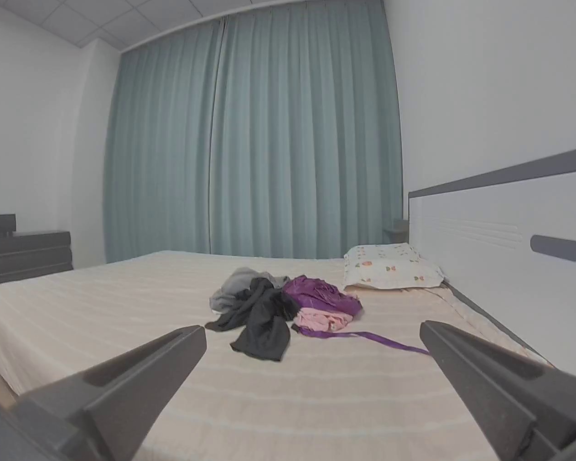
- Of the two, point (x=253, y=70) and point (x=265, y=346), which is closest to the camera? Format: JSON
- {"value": "point (x=265, y=346)"}
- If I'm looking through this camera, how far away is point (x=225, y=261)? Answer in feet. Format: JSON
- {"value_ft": 5.3}
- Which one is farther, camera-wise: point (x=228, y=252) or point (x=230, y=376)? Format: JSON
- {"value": "point (x=228, y=252)"}
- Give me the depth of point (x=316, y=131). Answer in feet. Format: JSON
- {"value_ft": 6.1}
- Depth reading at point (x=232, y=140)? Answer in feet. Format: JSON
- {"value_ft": 6.7}
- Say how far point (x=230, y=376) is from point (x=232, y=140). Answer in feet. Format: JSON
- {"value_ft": 6.5}
